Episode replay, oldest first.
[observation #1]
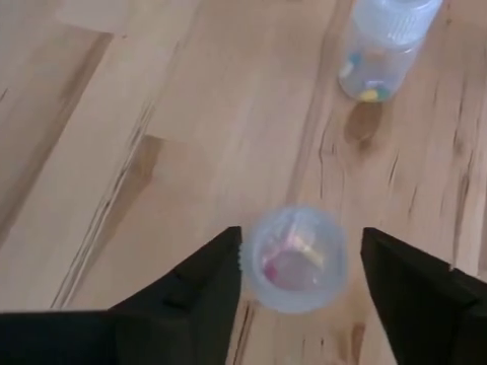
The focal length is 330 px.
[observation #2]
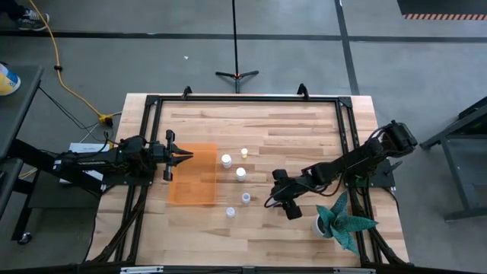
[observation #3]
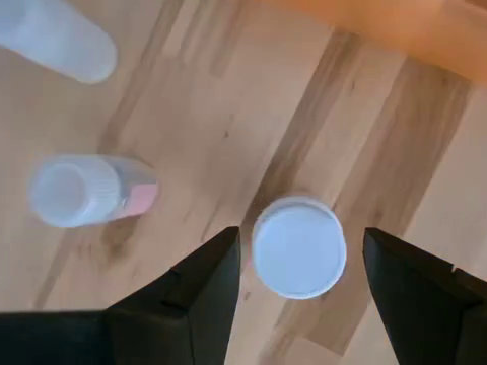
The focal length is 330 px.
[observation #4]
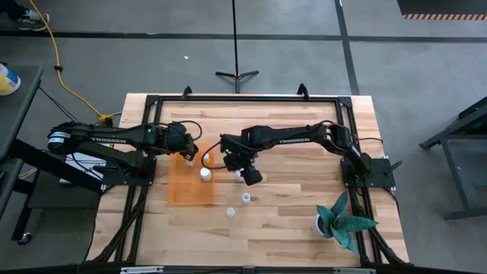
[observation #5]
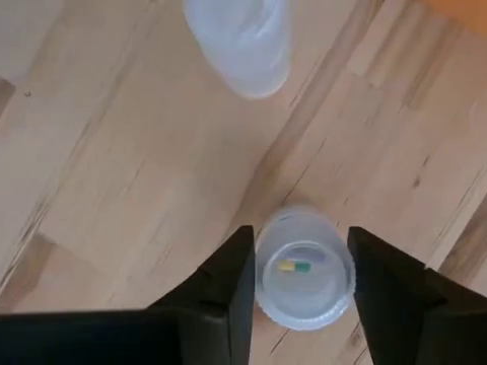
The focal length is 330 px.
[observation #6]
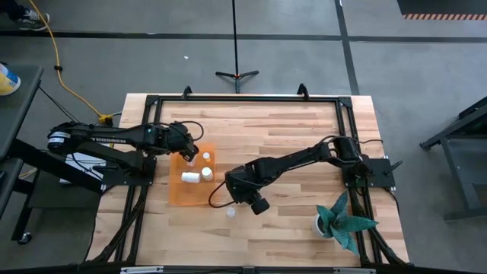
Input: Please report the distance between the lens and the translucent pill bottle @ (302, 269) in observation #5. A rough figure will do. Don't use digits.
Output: Ten centimetres.
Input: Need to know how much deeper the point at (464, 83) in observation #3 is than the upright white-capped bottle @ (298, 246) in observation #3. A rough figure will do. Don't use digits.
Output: Five centimetres.
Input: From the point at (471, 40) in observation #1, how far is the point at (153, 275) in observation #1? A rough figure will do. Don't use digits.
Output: Twenty-two centimetres.
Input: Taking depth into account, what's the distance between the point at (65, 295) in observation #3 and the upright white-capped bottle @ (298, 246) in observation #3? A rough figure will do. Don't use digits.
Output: Seventeen centimetres.
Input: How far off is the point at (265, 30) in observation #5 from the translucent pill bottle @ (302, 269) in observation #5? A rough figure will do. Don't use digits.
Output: Seven centimetres.
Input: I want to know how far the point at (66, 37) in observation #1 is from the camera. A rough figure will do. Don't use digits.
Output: Twenty-one centimetres.
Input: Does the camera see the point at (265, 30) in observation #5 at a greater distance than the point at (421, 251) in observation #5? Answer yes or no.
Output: No.
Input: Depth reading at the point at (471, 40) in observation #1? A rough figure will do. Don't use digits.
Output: Eighteen centimetres.
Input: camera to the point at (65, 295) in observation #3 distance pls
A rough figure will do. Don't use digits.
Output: Twenty-one centimetres.
